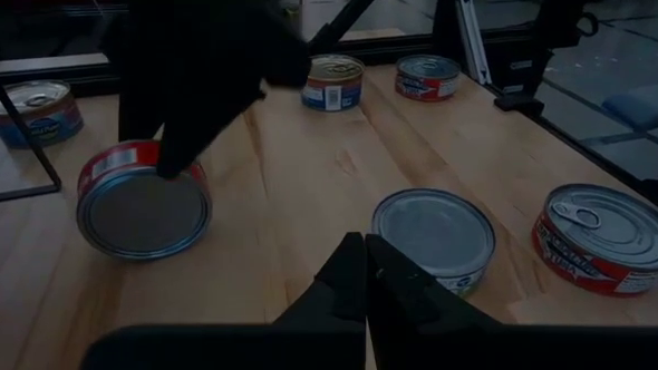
**Question:** Work out whether the spot at column 79, row 255 or the spot at column 650, row 76 is the more distant one.
**Answer:** the spot at column 650, row 76

**Question:** Compare the depth of the spot at column 113, row 138 and the spot at column 336, row 213; which is closer to the camera?
**Answer:** the spot at column 336, row 213

**Question:** Please determine how far apart the spot at column 650, row 76 and the spot at column 7, row 64 are.
**Answer:** 377.9 cm

**Question:** The spot at column 110, row 174 vs the spot at column 7, row 64, which is nearer the lens?
**Answer:** the spot at column 110, row 174

